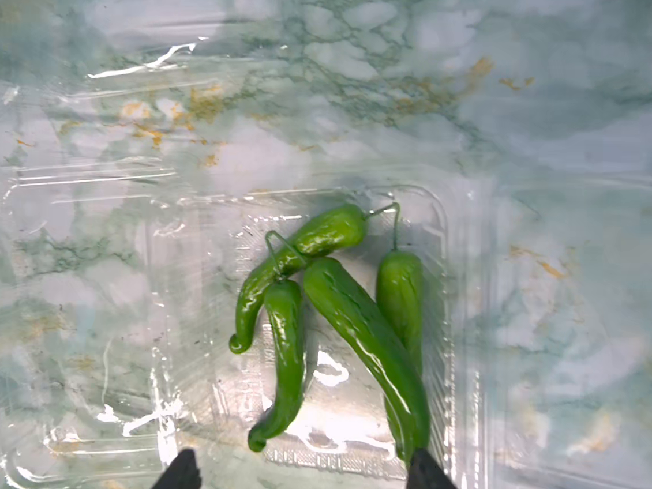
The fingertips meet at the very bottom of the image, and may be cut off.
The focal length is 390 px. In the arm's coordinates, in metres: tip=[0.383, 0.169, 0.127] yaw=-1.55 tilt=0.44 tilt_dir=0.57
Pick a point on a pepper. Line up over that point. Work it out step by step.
Pepper: at (337, 295)
Going straight down, the gripper lands at: (342, 335)
Offset right in the image ≈ 0.002 m
Offset up in the image ≈ 0.027 m
Image right, in the arm's axes = (cos(yaw), sin(yaw)) = (cos(-1.55), sin(-1.55)) = (0.021, -1.000)
Image up, in the arm's axes = (-sin(yaw), cos(yaw)) = (1.000, 0.021)
Move = offset right × image right + offset up × image up = 0.002 × (0.021, -1.000) + 0.027 × (1.000, 0.021) = (0.027, -0.001) m
New position = tip + move = (0.383, 0.169) + (0.027, -0.001) = (0.410, 0.168) m
Distance to move = √(0.027² + (-0.001)²) = 0.027 m
Lined up before moving (within 0.02 m)? 0.027 ≥ 0.02, so no
